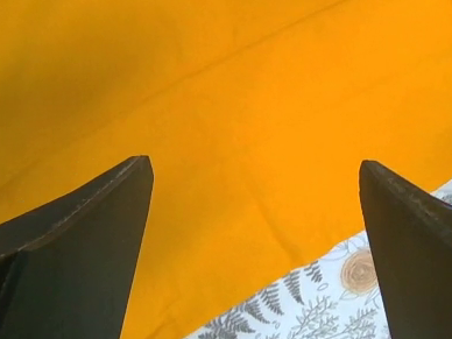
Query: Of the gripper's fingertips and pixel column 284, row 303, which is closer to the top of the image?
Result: the gripper's fingertips
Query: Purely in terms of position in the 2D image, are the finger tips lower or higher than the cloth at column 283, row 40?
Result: lower
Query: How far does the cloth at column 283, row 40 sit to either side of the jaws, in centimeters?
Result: right: 1.8 cm
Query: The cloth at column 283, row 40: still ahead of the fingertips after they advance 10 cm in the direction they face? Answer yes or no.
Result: yes
